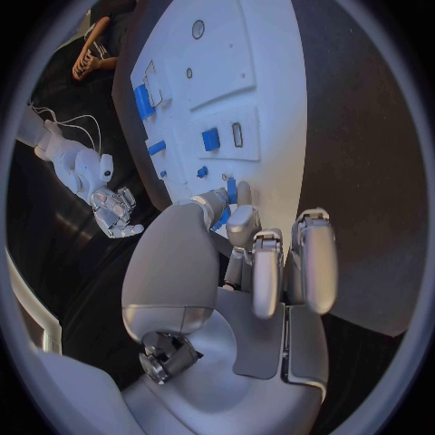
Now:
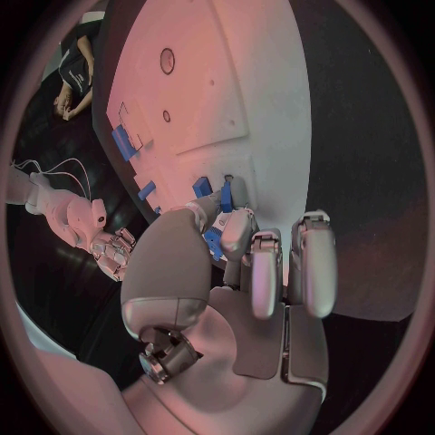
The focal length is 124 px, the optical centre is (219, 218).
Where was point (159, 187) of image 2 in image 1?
[169, 147]
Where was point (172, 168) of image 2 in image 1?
[185, 125]
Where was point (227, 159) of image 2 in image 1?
[237, 108]
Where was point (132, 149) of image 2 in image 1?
[150, 108]
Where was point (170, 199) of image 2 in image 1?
[177, 161]
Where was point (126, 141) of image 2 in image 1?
[145, 100]
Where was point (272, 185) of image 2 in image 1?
[274, 134]
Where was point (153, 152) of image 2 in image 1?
[169, 112]
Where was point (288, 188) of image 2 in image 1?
[289, 138]
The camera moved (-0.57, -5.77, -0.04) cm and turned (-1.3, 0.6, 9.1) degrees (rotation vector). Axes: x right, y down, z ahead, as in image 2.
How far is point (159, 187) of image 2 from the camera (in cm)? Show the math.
Match in image 1: (169, 147)
Lens distortion: too large to triangulate
Depth by eye ≈ 23.1 cm
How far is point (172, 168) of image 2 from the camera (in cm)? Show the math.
Match in image 1: (185, 125)
Lens distortion: too large to triangulate
Depth by eye ≈ 18.7 cm
